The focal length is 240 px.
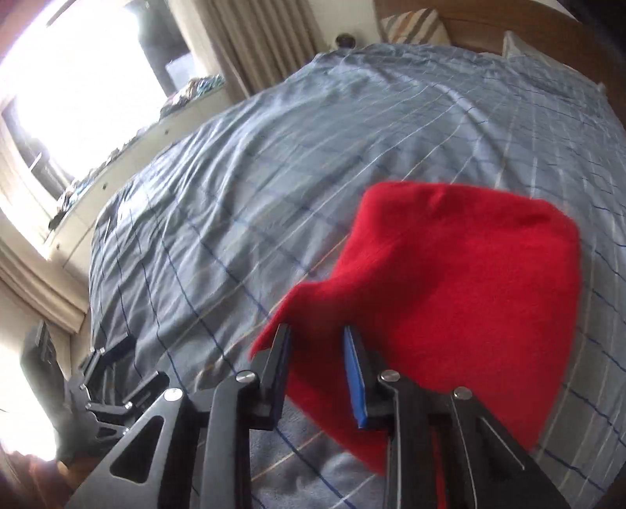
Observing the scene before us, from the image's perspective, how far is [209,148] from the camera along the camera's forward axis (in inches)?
17.45

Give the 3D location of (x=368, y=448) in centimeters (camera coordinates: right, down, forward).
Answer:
(3.0, 10.2, 10.6)

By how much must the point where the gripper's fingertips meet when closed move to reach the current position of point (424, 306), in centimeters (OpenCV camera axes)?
(6.4, -1.3, 0.4)

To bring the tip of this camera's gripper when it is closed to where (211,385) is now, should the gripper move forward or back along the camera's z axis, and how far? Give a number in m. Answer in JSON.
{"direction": "forward", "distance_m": 0.027}

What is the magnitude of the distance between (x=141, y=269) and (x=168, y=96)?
2.450 meters

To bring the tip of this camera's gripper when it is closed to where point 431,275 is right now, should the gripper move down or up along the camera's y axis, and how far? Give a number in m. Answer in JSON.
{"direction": "up", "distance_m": 0.032}

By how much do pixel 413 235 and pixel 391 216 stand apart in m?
0.023

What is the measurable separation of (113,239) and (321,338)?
0.494 m

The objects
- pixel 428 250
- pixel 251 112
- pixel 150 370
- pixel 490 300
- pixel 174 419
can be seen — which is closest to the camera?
pixel 174 419

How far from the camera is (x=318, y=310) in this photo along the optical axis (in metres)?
0.130

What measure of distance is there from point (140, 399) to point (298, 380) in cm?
13.9

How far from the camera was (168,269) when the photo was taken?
253mm

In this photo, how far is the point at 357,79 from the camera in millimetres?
542

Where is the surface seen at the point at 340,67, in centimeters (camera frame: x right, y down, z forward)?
(9.0, -74.2, 65.5)

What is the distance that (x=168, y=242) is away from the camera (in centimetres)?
28.7

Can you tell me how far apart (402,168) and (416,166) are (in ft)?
0.059

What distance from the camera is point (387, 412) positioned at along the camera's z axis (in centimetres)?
6.4

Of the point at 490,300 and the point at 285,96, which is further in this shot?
the point at 285,96

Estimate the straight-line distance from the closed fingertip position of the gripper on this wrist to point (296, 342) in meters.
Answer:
0.013

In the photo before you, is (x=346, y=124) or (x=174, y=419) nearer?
(x=174, y=419)

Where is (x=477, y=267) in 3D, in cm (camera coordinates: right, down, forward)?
(10.7, 0.0, 13.5)

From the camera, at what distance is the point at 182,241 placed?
0.907ft

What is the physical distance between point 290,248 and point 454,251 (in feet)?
0.456

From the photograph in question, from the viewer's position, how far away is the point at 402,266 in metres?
0.142

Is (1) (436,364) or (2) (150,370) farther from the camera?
(2) (150,370)

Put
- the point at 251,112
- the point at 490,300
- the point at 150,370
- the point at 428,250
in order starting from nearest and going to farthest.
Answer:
the point at 490,300 < the point at 428,250 < the point at 150,370 < the point at 251,112

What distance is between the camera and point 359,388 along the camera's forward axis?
75 millimetres
